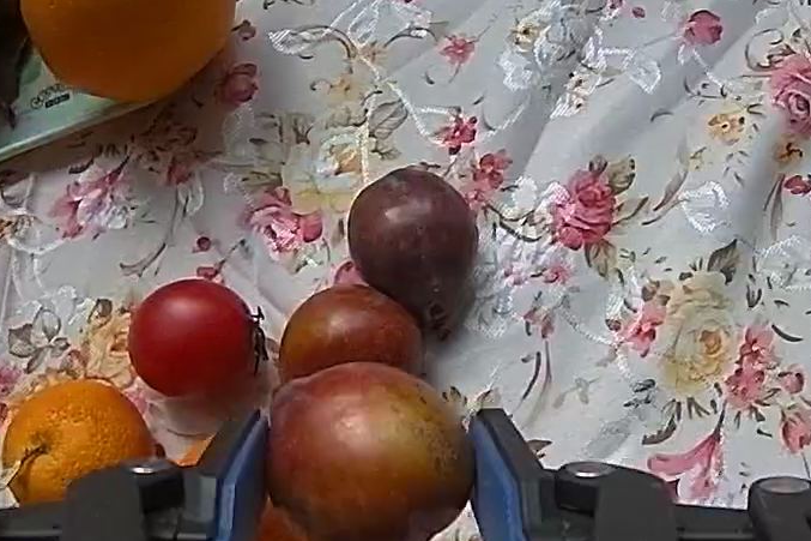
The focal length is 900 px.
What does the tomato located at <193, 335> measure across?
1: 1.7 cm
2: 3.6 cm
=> 2
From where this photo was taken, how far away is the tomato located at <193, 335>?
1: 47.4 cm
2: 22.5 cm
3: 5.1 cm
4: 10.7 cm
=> 2
